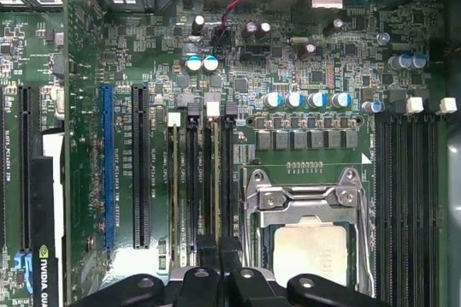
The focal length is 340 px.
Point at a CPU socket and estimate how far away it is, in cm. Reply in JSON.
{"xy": [305, 243], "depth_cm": 19.3}
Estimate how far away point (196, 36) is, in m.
0.197
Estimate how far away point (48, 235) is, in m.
0.123
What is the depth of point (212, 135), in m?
0.194
